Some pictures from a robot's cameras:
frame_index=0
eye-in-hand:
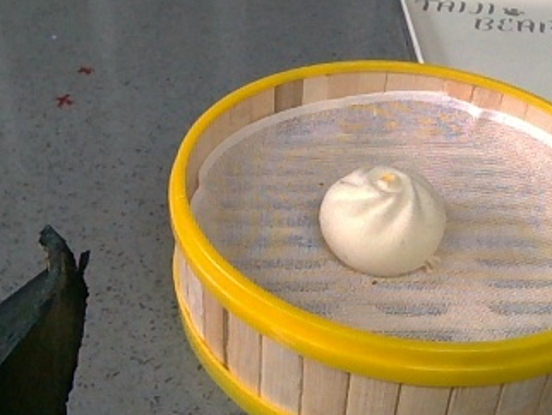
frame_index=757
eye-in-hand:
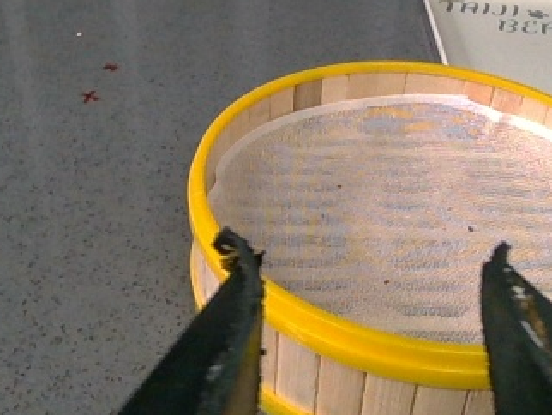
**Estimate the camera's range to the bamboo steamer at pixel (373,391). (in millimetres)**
242 mm

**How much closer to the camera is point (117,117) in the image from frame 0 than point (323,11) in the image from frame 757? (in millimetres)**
163 mm

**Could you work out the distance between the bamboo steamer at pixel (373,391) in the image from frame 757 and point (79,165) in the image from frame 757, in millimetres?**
251 mm

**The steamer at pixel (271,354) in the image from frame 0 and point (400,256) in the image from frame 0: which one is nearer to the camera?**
the steamer at pixel (271,354) in the image from frame 0

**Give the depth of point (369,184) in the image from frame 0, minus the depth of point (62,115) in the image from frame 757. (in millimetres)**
-155 mm

